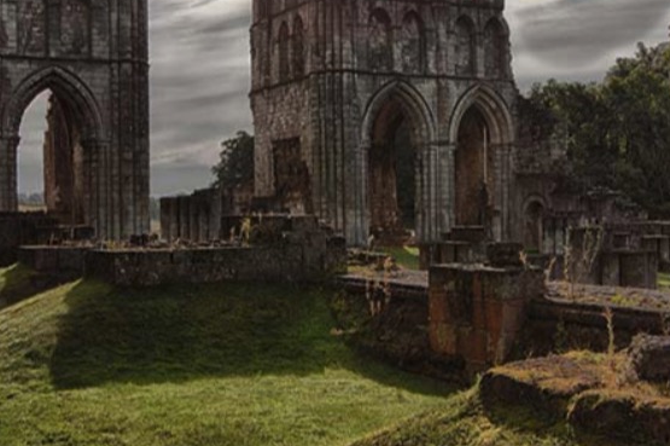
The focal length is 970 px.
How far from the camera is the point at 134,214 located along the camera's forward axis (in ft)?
87.4

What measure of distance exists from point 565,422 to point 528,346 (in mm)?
4784

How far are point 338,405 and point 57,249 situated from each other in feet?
25.6

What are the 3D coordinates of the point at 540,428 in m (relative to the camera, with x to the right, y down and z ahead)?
(1.11, 1.11, 5.27)

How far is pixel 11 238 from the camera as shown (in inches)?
808

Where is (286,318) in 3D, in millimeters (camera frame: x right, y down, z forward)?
(-627, 1233, 12614)

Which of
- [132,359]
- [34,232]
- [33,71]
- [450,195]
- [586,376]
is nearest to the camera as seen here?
[586,376]

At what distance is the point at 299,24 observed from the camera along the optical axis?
32333mm

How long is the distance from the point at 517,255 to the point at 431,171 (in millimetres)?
19084

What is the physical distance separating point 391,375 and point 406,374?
19cm

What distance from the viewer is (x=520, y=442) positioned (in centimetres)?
519

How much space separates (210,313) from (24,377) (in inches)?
110

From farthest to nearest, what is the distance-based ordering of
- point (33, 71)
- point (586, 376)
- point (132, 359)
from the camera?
point (33, 71) → point (132, 359) → point (586, 376)

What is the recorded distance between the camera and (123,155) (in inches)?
1042

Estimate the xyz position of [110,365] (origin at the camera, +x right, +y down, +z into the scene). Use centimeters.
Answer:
(-243, 154, 1053)

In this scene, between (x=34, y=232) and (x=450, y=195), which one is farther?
(x=450, y=195)

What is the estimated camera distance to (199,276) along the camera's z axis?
44.2 feet

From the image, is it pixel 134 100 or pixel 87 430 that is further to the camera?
pixel 134 100

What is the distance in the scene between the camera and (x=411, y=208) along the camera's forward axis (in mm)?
41260

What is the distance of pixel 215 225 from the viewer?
2204 centimetres

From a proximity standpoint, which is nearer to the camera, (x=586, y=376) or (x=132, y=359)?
(x=586, y=376)

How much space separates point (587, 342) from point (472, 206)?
81.9 feet

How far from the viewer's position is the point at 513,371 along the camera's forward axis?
5.85 m
